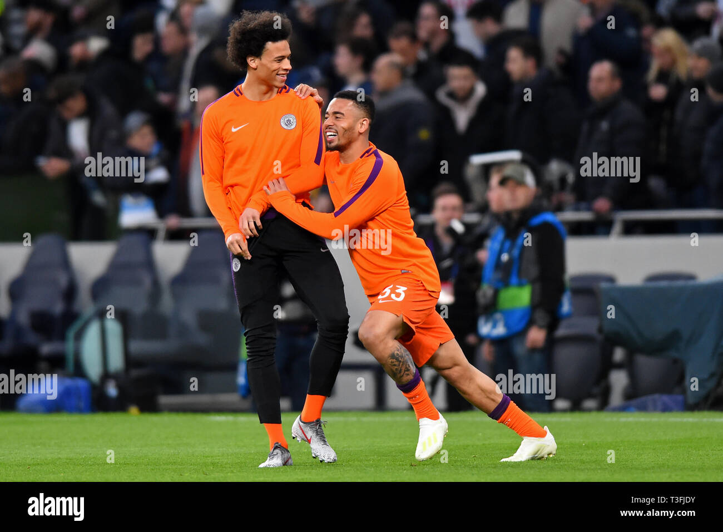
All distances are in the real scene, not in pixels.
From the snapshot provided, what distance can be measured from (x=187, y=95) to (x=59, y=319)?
3077mm

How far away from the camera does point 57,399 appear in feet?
40.2

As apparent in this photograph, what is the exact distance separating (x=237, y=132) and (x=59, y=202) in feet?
28.8

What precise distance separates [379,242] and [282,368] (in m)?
5.31

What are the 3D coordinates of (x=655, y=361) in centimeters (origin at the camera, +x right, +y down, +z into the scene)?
(282, 92, 1149)

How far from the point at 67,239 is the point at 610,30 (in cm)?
701

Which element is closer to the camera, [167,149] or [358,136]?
[358,136]

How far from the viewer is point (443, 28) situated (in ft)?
45.5

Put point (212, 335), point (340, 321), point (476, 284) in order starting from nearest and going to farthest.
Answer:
point (340, 321), point (476, 284), point (212, 335)

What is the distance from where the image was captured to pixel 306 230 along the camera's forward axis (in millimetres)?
6656

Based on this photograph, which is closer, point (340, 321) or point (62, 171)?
point (340, 321)

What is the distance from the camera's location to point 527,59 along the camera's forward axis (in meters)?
12.4

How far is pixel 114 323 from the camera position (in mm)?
12477

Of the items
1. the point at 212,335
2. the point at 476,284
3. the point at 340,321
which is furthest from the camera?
the point at 212,335

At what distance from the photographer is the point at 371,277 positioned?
681 cm

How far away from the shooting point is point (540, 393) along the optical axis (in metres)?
10.6

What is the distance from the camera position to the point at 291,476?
5.94 m

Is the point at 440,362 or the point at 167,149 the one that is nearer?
the point at 440,362

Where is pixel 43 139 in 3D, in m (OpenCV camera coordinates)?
(-3.88, -1.54, 14.62)

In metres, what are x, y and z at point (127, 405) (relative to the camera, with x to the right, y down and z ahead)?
(-2.37, 1.41, 12.12)

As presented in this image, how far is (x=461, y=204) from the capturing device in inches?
447

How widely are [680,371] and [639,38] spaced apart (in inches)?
149

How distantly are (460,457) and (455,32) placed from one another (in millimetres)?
8408
